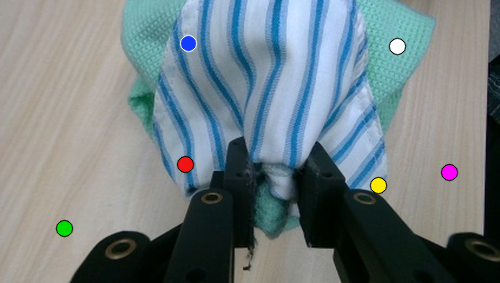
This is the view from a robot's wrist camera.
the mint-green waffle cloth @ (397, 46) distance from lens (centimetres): 10
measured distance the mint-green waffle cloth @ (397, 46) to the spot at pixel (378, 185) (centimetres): 6
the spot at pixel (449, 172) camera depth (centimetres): 18
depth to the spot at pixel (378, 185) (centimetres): 10
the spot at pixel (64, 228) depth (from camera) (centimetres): 16
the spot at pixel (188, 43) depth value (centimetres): 9
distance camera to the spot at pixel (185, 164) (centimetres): 11
